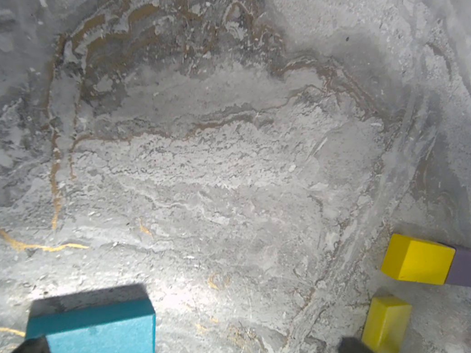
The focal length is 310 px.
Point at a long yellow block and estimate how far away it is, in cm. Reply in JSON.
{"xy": [389, 315], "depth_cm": 22.9}
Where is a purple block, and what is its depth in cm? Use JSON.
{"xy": [470, 264], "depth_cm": 25.7}
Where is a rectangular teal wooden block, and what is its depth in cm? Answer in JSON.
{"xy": [101, 340], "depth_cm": 14.6}
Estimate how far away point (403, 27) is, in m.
0.199
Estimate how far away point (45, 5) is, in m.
0.125
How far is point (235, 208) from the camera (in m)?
0.177
